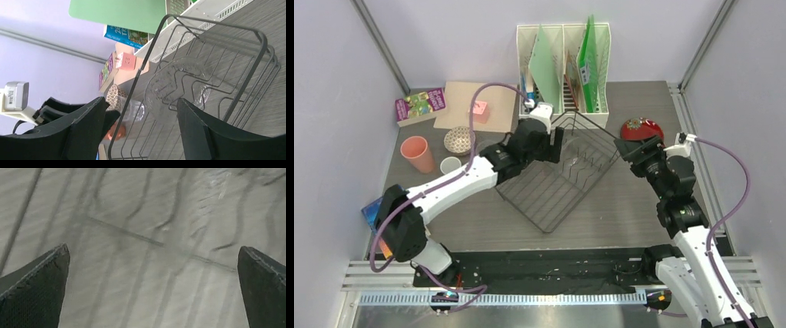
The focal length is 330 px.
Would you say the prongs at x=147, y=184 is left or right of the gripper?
left
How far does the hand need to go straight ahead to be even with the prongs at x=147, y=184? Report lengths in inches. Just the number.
6.5
